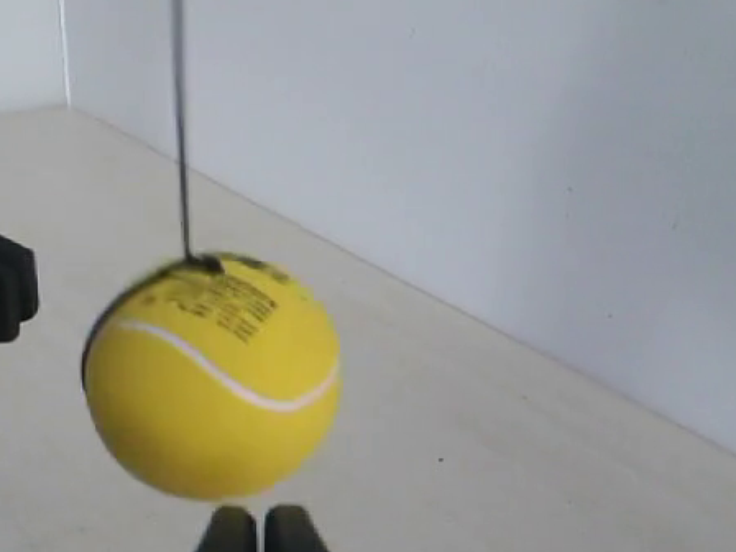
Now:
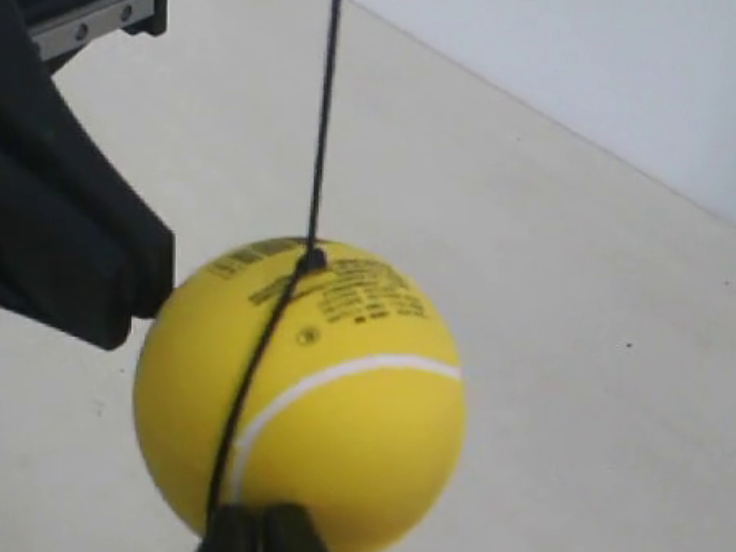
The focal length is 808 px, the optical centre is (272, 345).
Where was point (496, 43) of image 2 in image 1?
[316, 203]
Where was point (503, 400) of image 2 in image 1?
[329, 520]
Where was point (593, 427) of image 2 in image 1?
[410, 538]
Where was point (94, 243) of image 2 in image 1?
moved
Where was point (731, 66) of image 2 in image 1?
[500, 213]
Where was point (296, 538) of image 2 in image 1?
on the gripper
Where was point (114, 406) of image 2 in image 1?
out of view
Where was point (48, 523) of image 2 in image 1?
out of view
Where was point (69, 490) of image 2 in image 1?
out of view
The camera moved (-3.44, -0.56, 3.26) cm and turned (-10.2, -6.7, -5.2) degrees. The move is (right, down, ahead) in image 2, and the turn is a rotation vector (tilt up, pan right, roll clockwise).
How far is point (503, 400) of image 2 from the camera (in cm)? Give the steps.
Match in image 1: (329, 520)
Lens distortion: small
With the camera's turn undone = (329, 520) rotated by (10.2, 6.7, 5.2) degrees = (413, 384)
Disparity in x = 413 − 503 = -90 px
Pixels from centre = 413 − 272 = 141 px
Depth = (focal length × move right − pixels from centre × move ahead) / disparity = (808 × (-3.44) − 141 × 3.26) / (-90) = (-2779.52 − 459.66) / (-90) = -3239.18 / (-90) = 36.0 cm
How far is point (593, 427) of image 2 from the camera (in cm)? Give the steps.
Match in image 1: (410, 538)
Lens distortion: small
With the camera's turn undone = (410, 538) rotated by (10.2, 6.7, 5.2) degrees = (493, 410)
Disparity in x = 493 − 593 = -100 px
Pixels from centre = 493 − 272 = 221 px
Depth = (focal length × move right − pixels from centre × move ahead) / disparity = (808 × (-3.44) − 221 × 3.26) / (-100) = (-2779.52 − 720.46) / (-100) = -3499.98 / (-100) = 35.0 cm
